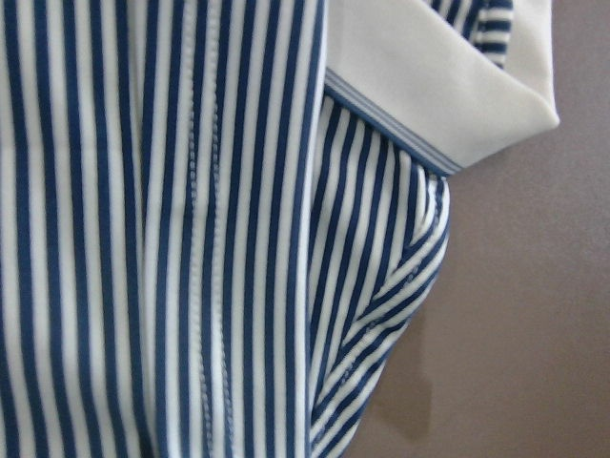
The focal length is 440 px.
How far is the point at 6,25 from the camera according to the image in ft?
0.35

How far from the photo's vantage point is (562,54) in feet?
0.54

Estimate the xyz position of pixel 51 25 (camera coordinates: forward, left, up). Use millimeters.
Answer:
(111, 64, 51)

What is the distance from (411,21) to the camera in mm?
134

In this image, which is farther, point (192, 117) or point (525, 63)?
point (525, 63)

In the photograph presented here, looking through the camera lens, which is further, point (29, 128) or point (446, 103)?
point (446, 103)

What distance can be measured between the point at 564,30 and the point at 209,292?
159 mm

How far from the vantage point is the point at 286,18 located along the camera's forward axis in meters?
0.12

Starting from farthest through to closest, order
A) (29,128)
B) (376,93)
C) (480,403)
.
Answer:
(480,403) → (376,93) → (29,128)

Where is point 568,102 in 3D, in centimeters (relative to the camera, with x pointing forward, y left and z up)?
(16.7, -9.9, 4.7)

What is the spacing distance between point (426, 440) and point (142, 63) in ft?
0.51

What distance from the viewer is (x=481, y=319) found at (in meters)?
0.16

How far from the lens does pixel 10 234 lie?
0.373 ft

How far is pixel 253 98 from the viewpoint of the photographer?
124 mm

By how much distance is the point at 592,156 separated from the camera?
17.2 cm

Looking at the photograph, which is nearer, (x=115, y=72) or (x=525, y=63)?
(x=115, y=72)

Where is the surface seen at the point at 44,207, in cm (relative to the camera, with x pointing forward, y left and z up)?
(11.6, 6.9, 0.5)

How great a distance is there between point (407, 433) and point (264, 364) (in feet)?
0.21

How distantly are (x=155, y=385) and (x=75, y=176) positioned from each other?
0.06 meters

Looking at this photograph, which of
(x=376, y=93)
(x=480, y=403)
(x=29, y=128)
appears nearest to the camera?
(x=29, y=128)

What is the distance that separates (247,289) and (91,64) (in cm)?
7.4

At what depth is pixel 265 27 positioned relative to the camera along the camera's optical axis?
0.12 metres

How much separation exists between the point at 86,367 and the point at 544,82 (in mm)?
169
